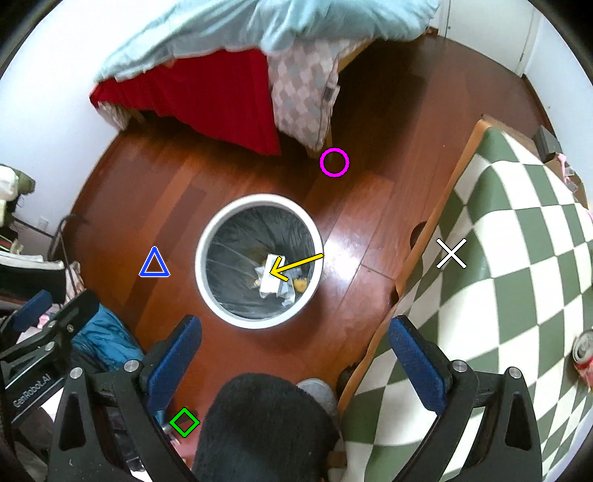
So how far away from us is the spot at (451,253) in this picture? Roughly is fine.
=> The depth is 253 mm.
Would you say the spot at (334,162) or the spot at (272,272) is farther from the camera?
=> The spot at (334,162) is farther.
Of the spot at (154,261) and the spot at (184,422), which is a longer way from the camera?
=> That would be the spot at (154,261).
